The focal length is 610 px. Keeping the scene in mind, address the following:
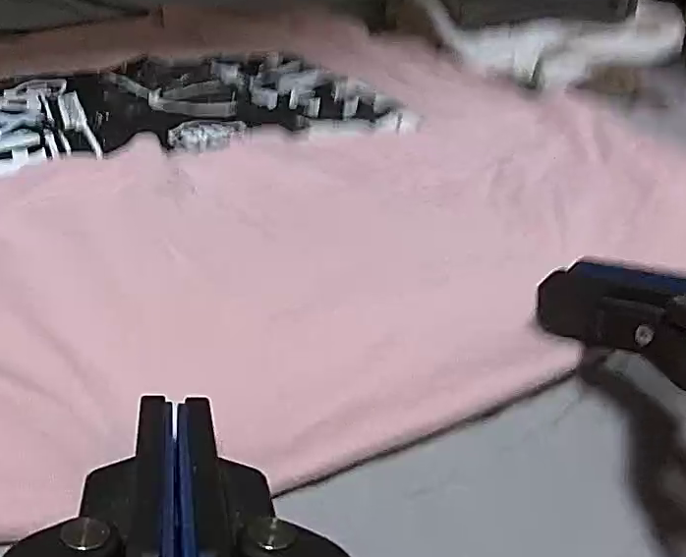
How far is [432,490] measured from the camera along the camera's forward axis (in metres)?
0.124

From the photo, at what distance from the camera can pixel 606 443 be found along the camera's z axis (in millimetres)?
144

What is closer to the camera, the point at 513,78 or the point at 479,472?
the point at 479,472

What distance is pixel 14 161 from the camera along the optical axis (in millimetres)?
212

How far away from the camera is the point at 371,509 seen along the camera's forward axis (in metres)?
0.117

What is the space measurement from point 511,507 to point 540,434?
0.026 meters

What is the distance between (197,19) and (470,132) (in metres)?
0.302

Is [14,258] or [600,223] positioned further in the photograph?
[600,223]

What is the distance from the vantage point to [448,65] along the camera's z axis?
0.403 meters

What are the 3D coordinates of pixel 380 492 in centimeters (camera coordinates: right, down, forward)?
(1.0, 4.4, 12.1)

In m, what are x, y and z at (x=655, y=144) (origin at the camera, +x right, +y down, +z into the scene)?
(0.178, -0.069, 0.299)

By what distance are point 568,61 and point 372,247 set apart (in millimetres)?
313

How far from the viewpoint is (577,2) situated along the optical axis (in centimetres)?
40.7

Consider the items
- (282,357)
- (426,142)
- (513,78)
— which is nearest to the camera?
(282,357)

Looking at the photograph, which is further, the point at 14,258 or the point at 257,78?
the point at 257,78

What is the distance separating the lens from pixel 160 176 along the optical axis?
21.4cm

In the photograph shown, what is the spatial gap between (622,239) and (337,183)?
0.120 meters

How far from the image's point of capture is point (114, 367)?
0.129 meters

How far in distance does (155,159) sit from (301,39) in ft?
0.814

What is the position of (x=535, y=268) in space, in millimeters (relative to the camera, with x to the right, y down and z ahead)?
(66, -3, 199)

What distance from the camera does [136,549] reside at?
0.244ft

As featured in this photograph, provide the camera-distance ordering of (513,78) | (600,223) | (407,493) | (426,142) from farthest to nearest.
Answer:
(513,78), (426,142), (600,223), (407,493)

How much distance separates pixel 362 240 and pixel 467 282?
0.121 feet
